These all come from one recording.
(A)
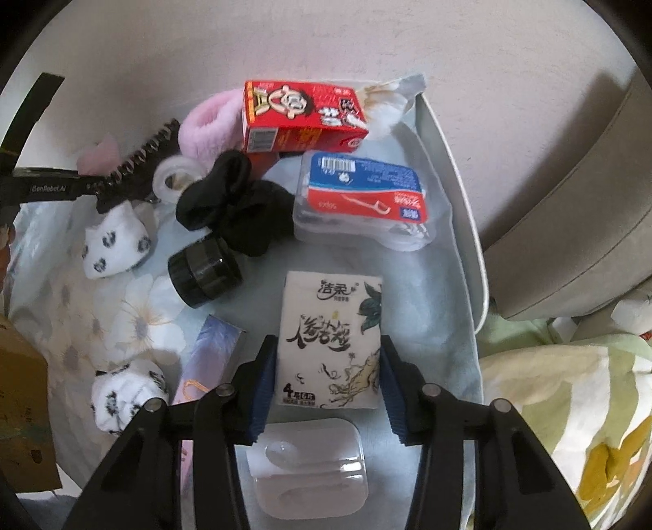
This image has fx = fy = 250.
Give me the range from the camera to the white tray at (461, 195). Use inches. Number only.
5.0
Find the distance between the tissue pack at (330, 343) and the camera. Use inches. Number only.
4.0
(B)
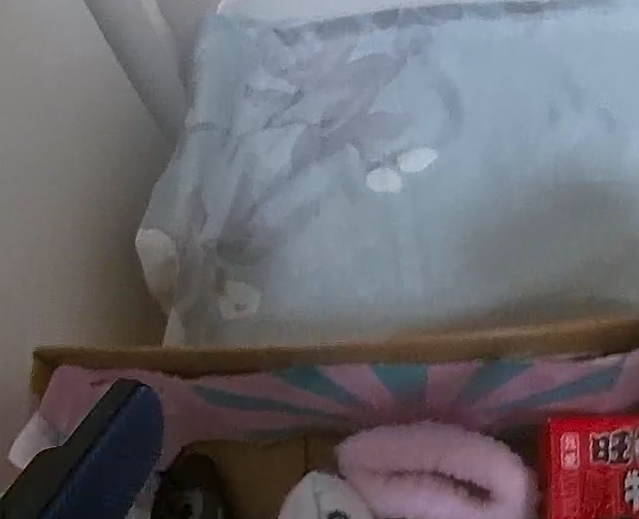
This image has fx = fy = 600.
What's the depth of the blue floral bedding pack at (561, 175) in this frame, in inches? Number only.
12.7
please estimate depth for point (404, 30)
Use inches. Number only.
14.9
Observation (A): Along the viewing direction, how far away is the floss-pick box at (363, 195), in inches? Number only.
5.4
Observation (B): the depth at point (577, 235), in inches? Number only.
12.1
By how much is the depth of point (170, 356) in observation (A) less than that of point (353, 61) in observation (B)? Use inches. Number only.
10.2
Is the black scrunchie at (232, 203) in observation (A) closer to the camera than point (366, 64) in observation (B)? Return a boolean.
true
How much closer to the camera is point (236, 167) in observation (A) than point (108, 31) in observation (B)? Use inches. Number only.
9.0
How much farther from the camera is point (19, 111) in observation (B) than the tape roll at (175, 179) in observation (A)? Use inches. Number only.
5.1
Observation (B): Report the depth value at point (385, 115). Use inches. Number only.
14.3
